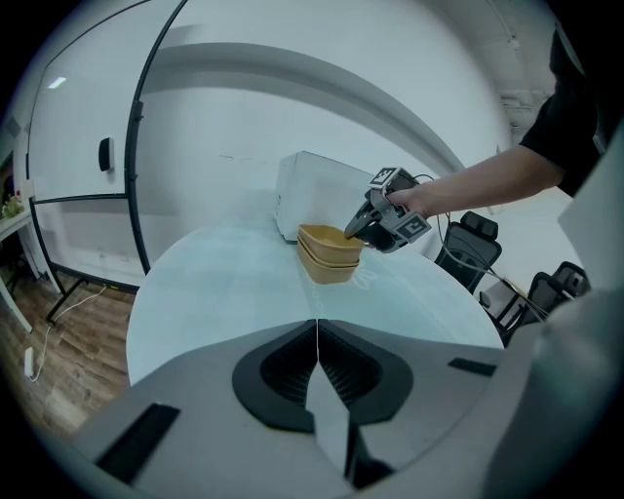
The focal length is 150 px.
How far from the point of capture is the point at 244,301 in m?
0.21

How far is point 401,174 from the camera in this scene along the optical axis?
251 mm

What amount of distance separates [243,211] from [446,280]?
38.24 inches

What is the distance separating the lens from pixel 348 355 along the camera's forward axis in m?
0.07

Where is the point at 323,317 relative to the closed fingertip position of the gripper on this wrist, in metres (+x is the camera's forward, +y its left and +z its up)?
(0.115, -0.007, -0.057)

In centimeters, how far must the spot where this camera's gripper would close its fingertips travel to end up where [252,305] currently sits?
15.0

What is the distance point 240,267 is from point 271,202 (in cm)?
52.1

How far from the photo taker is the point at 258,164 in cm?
62.3

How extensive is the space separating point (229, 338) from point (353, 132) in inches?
37.25

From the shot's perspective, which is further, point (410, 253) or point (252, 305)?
point (410, 253)

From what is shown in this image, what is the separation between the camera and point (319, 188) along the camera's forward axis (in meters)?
0.38

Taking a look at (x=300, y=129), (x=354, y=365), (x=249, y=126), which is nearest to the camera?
(x=354, y=365)

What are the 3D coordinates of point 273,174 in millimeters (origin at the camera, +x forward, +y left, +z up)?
(664, 199, 363)

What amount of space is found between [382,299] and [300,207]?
0.30 meters

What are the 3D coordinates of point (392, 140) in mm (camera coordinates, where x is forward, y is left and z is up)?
(720, -480, 664)

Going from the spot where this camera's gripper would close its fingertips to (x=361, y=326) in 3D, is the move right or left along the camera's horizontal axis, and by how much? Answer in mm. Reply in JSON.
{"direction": "right", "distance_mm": 69}

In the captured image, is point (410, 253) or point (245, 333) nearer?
point (245, 333)

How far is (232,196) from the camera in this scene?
655 millimetres

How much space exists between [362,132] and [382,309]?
34.19 inches

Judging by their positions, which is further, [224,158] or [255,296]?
[224,158]

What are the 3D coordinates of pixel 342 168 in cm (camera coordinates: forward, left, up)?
(36.9, -7.8, 22.1)

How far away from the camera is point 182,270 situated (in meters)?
0.23

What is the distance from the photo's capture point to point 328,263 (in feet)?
0.93

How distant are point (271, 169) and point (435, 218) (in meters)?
1.46

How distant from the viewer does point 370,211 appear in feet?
0.97

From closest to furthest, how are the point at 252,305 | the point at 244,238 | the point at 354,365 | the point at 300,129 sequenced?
the point at 354,365 → the point at 252,305 → the point at 244,238 → the point at 300,129

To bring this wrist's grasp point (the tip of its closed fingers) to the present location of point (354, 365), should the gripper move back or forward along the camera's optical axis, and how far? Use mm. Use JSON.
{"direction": "back", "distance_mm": 43}
